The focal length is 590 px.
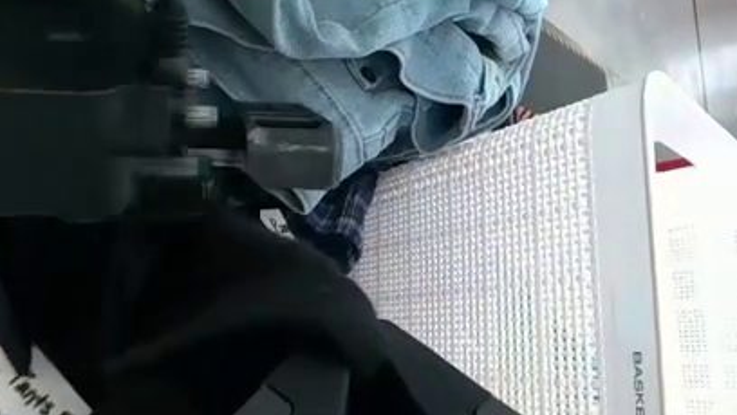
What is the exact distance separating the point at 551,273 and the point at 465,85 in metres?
0.096

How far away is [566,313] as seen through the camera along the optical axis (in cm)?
25.1

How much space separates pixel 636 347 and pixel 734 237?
0.285 m

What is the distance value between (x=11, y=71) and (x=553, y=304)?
21.9 cm

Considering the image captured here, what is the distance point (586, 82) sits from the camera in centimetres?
298.1

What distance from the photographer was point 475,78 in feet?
0.970

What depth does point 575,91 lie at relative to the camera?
9.435 ft

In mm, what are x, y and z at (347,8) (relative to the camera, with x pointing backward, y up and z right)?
(-252, 83, -10)

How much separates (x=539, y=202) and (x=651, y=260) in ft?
0.178

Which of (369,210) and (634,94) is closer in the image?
(634,94)

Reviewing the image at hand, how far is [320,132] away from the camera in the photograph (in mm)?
188

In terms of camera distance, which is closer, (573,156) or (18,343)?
(18,343)

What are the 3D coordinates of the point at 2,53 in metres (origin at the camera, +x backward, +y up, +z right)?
(-0.108, 0.030, -0.070)

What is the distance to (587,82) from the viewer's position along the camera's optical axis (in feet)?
9.843

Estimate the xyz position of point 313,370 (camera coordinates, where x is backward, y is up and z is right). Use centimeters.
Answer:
(-7.7, -2.2, -0.7)

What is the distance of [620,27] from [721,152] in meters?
3.376

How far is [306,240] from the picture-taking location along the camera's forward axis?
0.305 metres

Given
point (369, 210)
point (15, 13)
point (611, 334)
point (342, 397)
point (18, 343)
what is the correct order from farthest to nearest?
point (369, 210) > point (611, 334) > point (18, 343) > point (15, 13) > point (342, 397)

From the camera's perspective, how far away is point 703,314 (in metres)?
0.462

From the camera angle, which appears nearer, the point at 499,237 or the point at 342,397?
the point at 342,397

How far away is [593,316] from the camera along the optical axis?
24.3cm

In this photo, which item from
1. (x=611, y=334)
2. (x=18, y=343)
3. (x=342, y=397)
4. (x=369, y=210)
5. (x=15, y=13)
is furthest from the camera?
(x=369, y=210)
